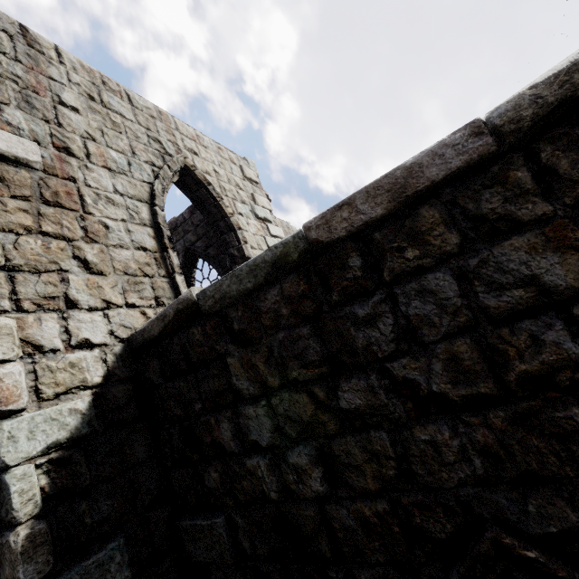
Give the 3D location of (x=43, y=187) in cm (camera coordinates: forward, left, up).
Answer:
(323, 274, 114)

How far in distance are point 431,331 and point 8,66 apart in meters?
5.44

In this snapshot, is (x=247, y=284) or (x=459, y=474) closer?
(x=459, y=474)

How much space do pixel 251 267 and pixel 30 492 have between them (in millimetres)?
2377

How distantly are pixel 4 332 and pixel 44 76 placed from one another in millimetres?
3599

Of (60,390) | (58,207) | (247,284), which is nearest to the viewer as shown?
(247,284)

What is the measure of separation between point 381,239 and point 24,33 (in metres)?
5.53

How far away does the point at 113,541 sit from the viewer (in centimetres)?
246

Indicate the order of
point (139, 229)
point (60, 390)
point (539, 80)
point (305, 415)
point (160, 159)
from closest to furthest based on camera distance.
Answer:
point (539, 80) < point (305, 415) < point (60, 390) < point (139, 229) < point (160, 159)

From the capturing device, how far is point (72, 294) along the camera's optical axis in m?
3.02

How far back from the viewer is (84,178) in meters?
3.69

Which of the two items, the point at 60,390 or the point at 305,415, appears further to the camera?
the point at 60,390

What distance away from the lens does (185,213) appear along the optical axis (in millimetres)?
9234

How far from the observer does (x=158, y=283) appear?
3.95m

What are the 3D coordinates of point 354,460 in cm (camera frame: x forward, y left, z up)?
(201, -45, -118)

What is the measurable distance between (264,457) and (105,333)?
2.13 meters

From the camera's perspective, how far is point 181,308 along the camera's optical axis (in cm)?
281

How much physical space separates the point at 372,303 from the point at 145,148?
4839 millimetres

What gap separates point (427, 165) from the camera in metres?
1.73

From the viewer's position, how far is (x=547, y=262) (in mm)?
1492

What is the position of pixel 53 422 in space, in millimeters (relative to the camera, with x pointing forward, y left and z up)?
(2457, 2000, -1133)

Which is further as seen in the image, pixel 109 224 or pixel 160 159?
pixel 160 159

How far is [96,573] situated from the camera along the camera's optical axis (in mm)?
2295
